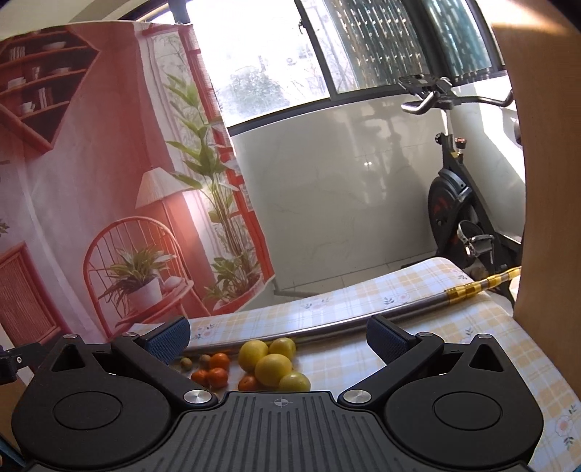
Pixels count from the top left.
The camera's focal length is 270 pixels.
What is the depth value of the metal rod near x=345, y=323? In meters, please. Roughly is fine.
0.46

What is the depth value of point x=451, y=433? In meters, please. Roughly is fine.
0.04

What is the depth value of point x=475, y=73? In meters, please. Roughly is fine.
0.88

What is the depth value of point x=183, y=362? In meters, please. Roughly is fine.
0.50

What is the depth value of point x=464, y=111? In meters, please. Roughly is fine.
1.00

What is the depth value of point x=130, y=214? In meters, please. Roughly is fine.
0.86

